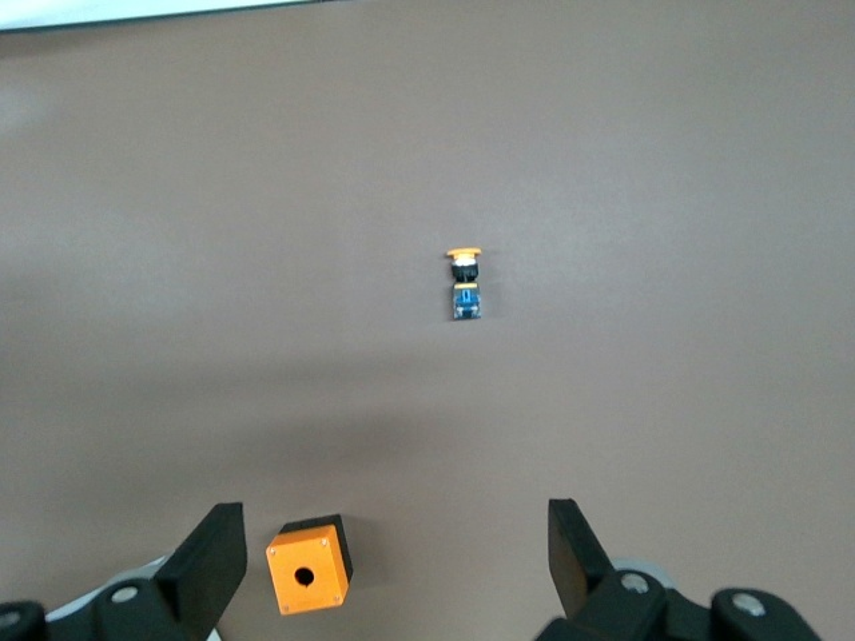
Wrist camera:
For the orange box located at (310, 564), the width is 8.7 centimetres.
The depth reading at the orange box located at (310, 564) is 56.5 centimetres.
